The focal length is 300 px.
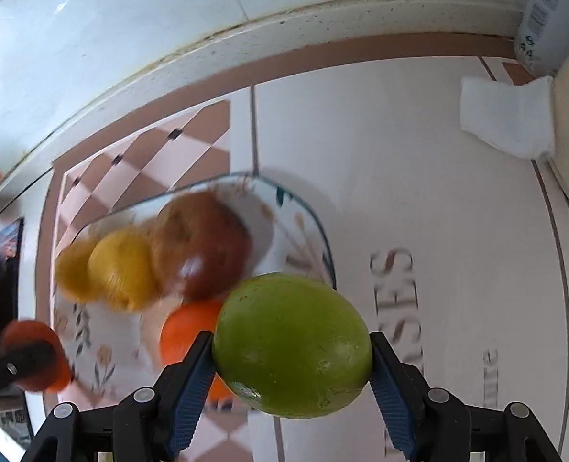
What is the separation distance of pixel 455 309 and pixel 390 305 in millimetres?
45

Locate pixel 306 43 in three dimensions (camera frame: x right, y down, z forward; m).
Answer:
(0.020, -0.186, 0.247)

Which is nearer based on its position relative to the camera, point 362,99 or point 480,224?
point 480,224

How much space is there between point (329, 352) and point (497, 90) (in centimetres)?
24.8

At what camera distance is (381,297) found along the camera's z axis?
0.18m

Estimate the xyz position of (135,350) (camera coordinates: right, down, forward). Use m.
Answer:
(-0.127, 0.098, 0.212)

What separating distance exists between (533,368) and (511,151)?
161 mm

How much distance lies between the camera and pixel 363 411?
0.16 metres

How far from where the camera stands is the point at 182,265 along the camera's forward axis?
15.7 centimetres

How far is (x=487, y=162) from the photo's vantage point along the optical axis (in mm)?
180

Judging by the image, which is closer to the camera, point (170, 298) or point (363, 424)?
point (363, 424)

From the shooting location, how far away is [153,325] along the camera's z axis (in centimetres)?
21.3

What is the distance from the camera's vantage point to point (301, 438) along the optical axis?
16.7 cm

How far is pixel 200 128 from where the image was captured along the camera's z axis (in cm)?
26.1

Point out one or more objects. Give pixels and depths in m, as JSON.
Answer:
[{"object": "green fruit", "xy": [292, 344], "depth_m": 0.086}]

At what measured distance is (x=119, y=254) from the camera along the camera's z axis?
17.1 centimetres

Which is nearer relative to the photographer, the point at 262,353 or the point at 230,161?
the point at 262,353

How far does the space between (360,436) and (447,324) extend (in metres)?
0.10
